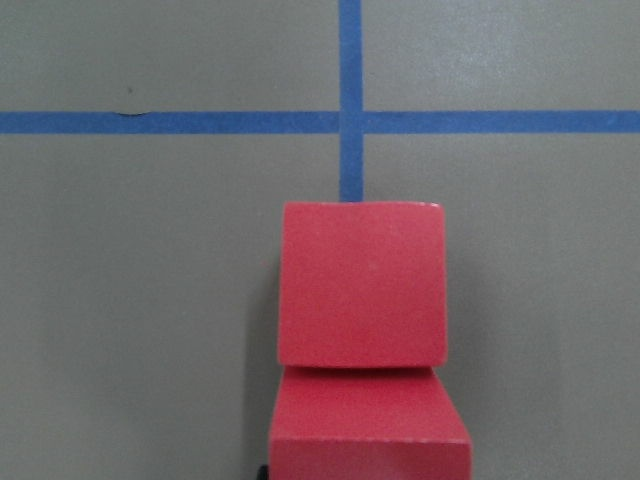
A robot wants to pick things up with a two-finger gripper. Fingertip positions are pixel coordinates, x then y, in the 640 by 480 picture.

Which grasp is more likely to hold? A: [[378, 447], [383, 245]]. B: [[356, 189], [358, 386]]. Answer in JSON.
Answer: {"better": "B", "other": "finger_hits_object"}

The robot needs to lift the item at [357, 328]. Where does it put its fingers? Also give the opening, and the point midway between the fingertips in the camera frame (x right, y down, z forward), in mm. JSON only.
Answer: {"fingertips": [[259, 285], [457, 285]], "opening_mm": 75, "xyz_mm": [14, 18, 174]}

